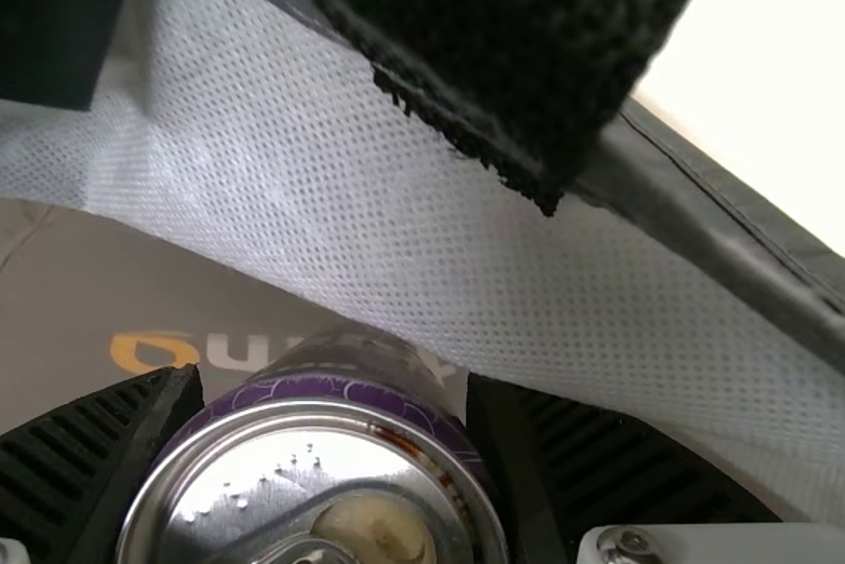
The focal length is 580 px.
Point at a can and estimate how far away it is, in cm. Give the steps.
Position in the image: (311, 551)
Edges: (129, 512), (495, 512)
Span in pixels = 495 - 129 = 366 px
Physical span ~ 4.9 cm
Depth = focal length * physical span / span in pixels = 580 * 4.9 / 366 = 7.8 cm
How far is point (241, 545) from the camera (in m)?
0.080
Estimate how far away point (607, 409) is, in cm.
9.1
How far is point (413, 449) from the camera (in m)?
0.080
